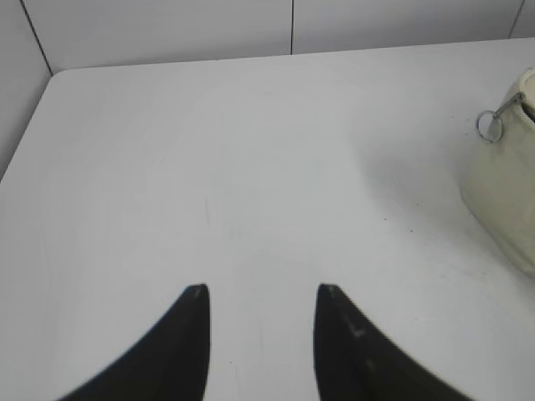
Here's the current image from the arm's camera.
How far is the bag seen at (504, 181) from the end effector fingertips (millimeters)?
Approximately 353 mm.
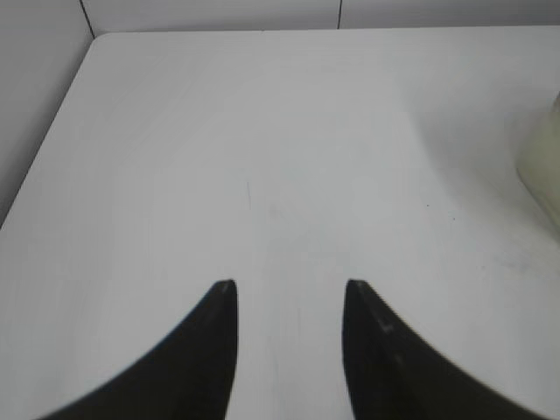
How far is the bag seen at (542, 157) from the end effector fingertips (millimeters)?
Approximately 376 mm.
